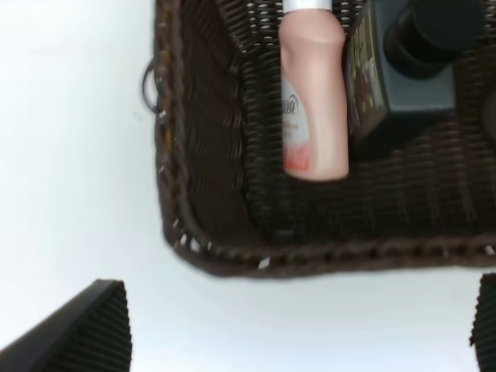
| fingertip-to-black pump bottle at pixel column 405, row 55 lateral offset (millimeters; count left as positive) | -48 |
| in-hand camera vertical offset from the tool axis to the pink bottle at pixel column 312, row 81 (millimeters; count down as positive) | -6 |
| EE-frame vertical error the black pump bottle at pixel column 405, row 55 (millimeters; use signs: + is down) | -29 |
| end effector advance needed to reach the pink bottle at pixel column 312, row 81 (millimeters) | 171 |
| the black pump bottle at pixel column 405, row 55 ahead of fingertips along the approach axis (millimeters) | 125 |
